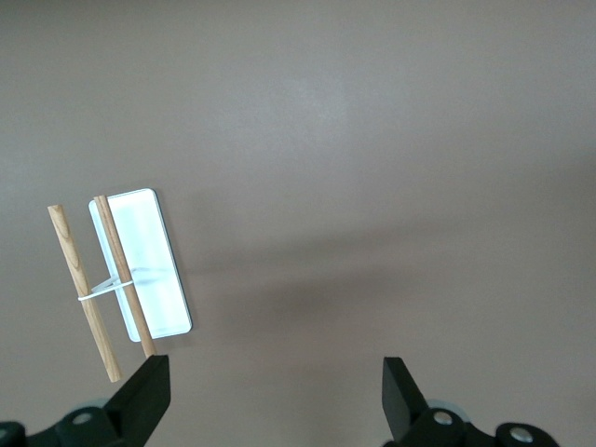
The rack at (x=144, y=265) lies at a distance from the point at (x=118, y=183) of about 0.134m.
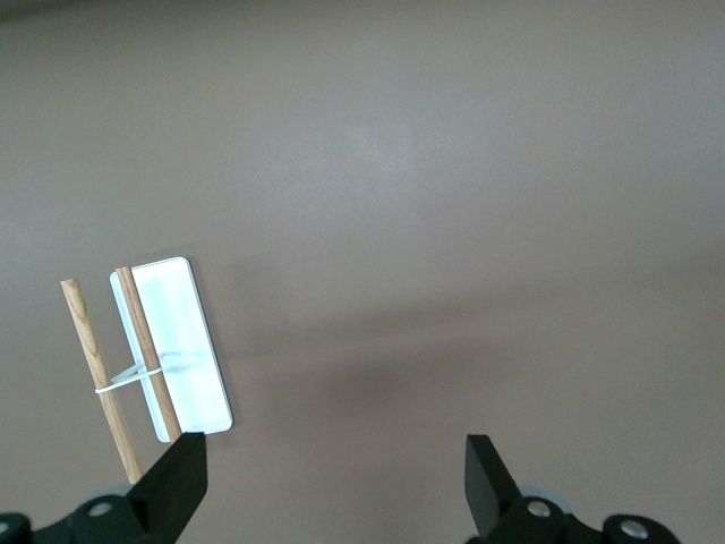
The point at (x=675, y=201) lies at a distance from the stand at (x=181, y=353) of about 0.656m.
